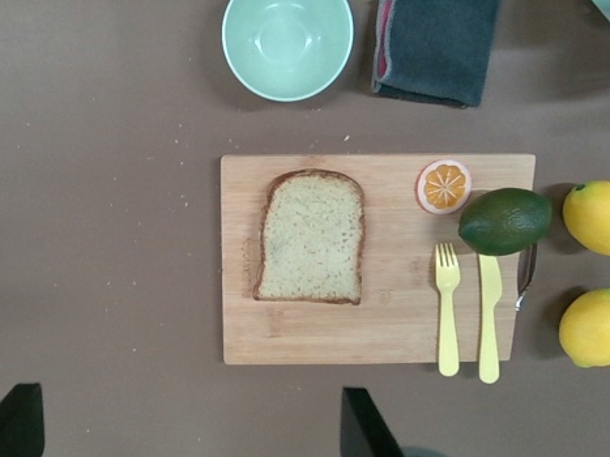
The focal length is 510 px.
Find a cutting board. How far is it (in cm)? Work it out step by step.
Position in the image: (391, 329)
Opposite edges: (378, 154), (378, 362)
Size in pixels = 362 − 154 = 208 px
Actual size ≈ 23.7 cm
Distance = focal length × actual size / size in pixels = 510 × 23.7 / 208 = 58.1 cm
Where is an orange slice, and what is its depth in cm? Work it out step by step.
Position in the image: (443, 186)
Opposite edges: (444, 159), (444, 213)
Size in pixels = 213 − 159 = 54 px
Actual size ≈ 5.7 cm
Distance = focal length × actual size / size in pixels = 510 × 5.7 / 54 = 53.8 cm
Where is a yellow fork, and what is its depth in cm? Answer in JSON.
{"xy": [449, 277], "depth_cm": 54.2}
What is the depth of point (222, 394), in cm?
60.1
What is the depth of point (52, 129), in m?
0.535
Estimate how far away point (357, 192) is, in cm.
51.9
